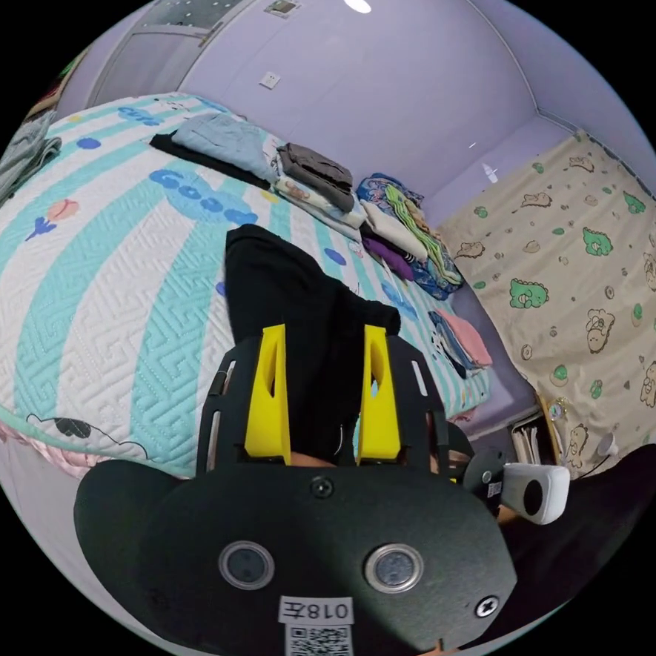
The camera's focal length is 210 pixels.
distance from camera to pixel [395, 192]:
61.8 in
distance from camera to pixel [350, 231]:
33.3 in
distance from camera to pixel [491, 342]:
48.4 in
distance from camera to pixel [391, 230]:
36.5 in
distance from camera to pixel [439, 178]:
67.6 in
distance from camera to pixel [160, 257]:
9.6 in
